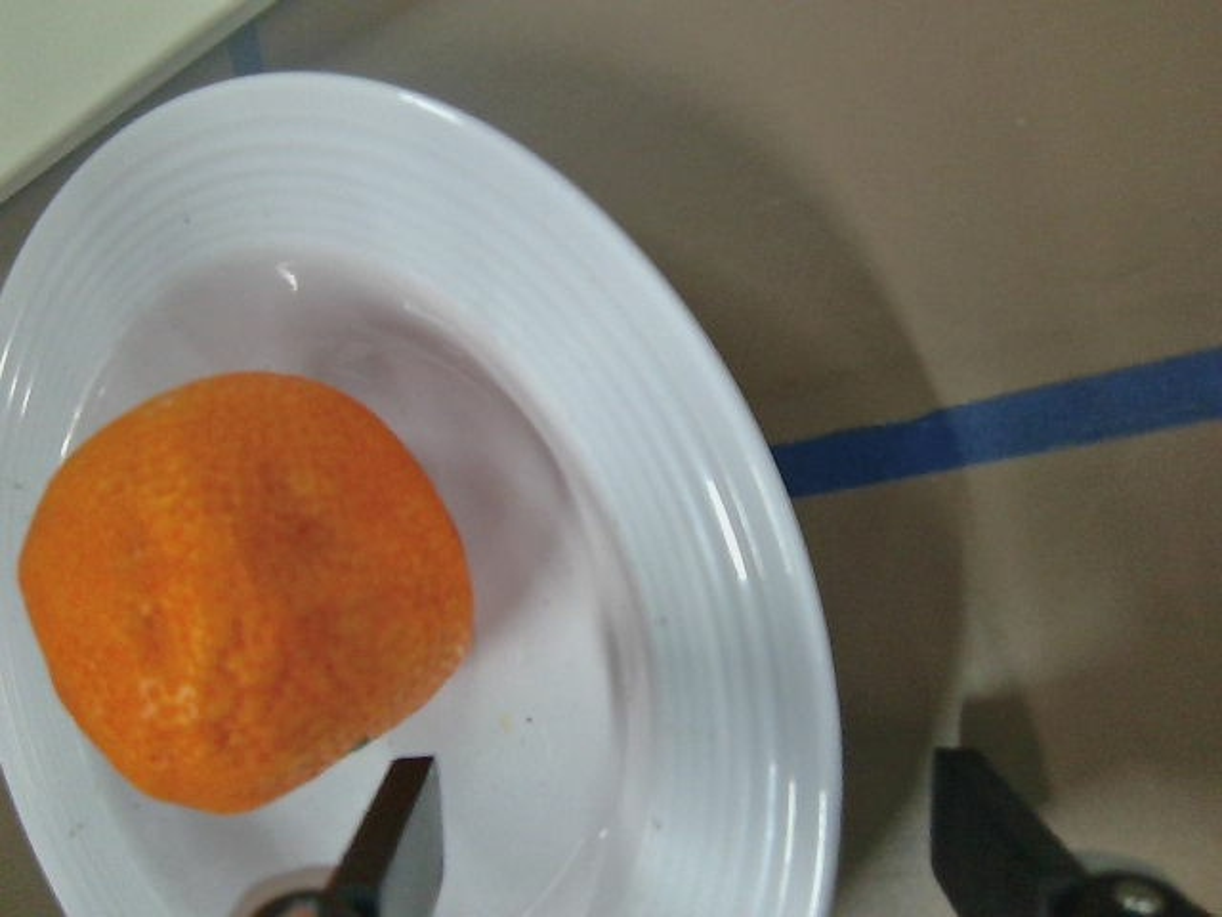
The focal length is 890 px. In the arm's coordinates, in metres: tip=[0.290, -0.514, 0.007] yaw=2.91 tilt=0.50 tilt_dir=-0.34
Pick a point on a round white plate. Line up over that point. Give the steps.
Round white plate: at (634, 734)
Going straight down, the gripper lands at: (680, 778)
Error right in the image ≈ -0.006 m
Error up in the image ≈ 0.009 m
Image right, in the arm's axes = (cos(yaw), sin(yaw)) = (cos(2.91), sin(2.91)) = (-0.973, 0.230)
Image up, in the arm's axes = (-sin(yaw), cos(yaw)) = (-0.230, -0.973)
Move = error right × image right + error up × image up = -0.006 × (-0.973, 0.230) + 0.009 × (-0.230, -0.973) = (0.004, -0.010) m
New position = tip + move = (0.290, -0.514) + (0.004, -0.010) = (0.294, -0.524) m
Length of the move = √(0.004² + (-0.010)²) = 0.011 m
Already lined up (within 0.02 m)? 0.011 < 0.02, so yes
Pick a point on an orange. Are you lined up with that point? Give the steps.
Orange: at (249, 583)
Going straight down, the gripper lands at: (680, 778)
Error right in the image ≈ -0.046 m
Error up in the image ≈ 0.042 m
Image right, in the arm's axes = (cos(yaw), sin(yaw)) = (cos(2.91), sin(2.91)) = (-0.973, 0.230)
Image up, in the arm's axes = (-sin(yaw), cos(yaw)) = (-0.230, -0.973)
Move = error right × image right + error up × image up = -0.046 × (-0.973, 0.230) + 0.042 × (-0.230, -0.973) = (0.035, -0.051) m
New position = tip + move = (0.290, -0.514) + (0.035, -0.051) = (0.325, -0.565) m
Length of the move = √(0.035² + (-0.051)²) = 0.062 m
Lined up (within 0.02 m)? 0.062 ≥ 0.02, so no
